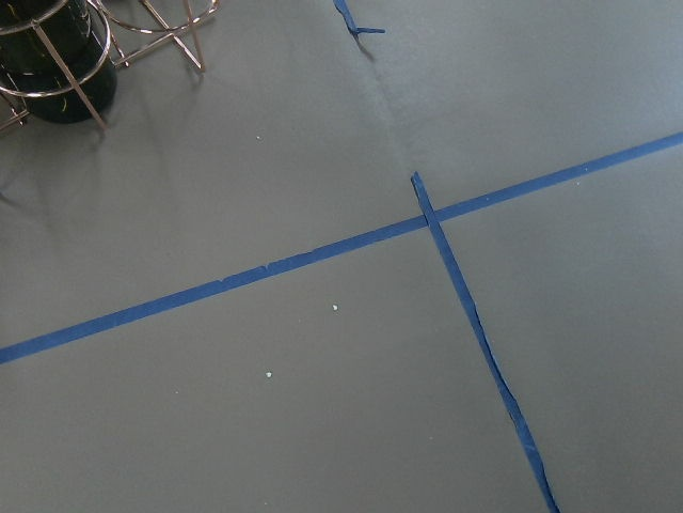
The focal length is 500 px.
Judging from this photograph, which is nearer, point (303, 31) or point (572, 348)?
point (572, 348)

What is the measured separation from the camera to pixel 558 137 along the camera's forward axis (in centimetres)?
42.1

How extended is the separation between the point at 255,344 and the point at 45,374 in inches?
5.31

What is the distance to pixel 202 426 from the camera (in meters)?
0.32

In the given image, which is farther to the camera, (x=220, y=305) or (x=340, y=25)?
(x=340, y=25)

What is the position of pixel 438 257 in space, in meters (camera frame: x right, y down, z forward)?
(0.073, -0.002, 0.377)

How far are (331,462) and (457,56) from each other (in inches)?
13.50

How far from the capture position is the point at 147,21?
1.303 feet

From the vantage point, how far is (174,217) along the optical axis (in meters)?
0.36

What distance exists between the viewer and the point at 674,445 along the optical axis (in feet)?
1.19

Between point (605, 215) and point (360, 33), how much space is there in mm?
255

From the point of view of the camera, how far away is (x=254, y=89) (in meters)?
0.40

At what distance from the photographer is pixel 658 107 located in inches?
17.48

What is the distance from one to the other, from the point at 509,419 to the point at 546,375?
44 millimetres

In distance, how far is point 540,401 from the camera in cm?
35.8

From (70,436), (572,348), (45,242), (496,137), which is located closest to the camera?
(70,436)

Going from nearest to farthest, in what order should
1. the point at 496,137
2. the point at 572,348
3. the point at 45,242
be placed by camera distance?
the point at 45,242 → the point at 572,348 → the point at 496,137

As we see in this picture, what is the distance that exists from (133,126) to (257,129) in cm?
9.2

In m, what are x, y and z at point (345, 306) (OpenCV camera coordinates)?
(0.002, 0.034, 0.358)

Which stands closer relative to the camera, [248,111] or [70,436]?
[70,436]

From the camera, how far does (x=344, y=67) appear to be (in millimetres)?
411

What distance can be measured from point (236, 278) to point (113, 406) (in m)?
0.11

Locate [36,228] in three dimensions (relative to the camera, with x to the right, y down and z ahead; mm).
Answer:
(-212, -22, 344)
